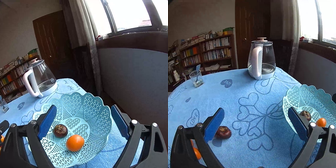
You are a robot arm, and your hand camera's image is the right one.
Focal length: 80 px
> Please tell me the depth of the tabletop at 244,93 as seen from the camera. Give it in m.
0.315 m
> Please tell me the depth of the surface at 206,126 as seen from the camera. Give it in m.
0.063 m
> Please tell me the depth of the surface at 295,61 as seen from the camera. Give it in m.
1.012 m
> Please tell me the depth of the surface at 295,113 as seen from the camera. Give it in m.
0.082 m
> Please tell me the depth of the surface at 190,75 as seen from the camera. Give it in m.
0.348 m
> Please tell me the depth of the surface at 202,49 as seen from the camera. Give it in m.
1.549 m
